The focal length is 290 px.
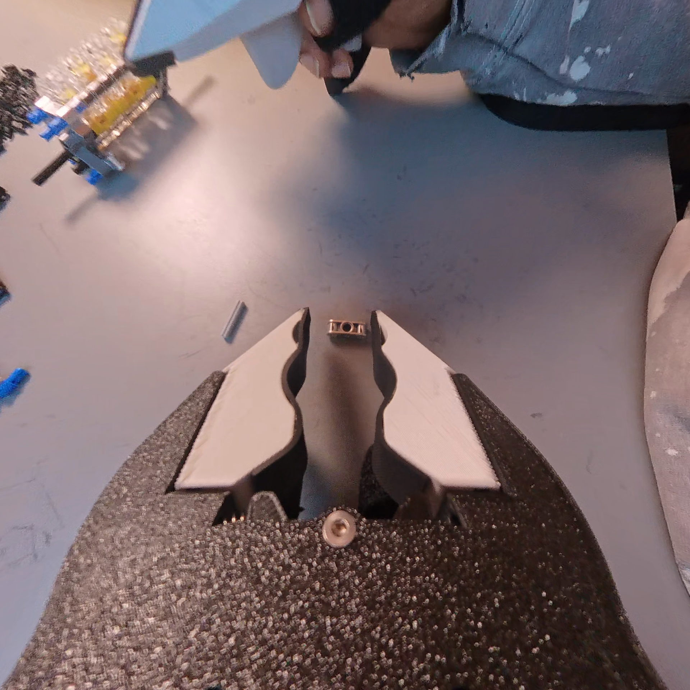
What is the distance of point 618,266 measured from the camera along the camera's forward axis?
0.19 m

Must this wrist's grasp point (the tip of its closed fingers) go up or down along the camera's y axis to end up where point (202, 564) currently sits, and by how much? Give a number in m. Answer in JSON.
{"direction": "down", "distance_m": 0.050}

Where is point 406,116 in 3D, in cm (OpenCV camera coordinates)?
(4.7, -17.4, 22.0)

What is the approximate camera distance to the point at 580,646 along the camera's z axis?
0.04 meters

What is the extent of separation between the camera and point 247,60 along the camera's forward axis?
0.762ft

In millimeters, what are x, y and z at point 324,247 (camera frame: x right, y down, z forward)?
(-13, -63, 186)

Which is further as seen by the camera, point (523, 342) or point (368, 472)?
point (523, 342)

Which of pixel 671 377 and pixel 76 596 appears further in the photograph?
pixel 671 377

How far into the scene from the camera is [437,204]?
19.8cm

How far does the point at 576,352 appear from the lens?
171 millimetres

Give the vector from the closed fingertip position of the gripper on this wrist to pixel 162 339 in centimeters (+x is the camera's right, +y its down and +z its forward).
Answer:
(-10.4, 1.1, 1.3)

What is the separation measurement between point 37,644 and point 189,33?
15.7 cm

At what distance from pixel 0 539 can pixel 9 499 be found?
0.02 metres

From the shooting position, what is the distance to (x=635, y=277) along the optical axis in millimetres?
186

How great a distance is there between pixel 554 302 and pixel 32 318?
0.31 m

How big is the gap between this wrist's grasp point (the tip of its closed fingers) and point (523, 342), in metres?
0.11

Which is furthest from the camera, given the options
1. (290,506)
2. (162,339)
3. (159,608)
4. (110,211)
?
(110,211)

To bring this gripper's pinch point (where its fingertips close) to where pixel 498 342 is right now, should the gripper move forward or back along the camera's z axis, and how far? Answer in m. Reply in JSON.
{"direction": "forward", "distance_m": 0.019}

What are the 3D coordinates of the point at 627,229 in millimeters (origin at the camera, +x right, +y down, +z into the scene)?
(192, -79, 197)

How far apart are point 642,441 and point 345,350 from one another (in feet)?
0.55

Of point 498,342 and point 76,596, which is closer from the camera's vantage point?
point 76,596

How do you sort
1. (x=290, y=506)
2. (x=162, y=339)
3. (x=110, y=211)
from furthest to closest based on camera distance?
(x=110, y=211), (x=162, y=339), (x=290, y=506)

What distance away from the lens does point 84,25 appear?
0.24 m

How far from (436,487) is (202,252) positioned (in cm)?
18.5

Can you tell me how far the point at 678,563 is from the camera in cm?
14.0

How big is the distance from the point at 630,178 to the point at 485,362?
0.609 feet

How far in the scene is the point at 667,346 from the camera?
0.506 feet
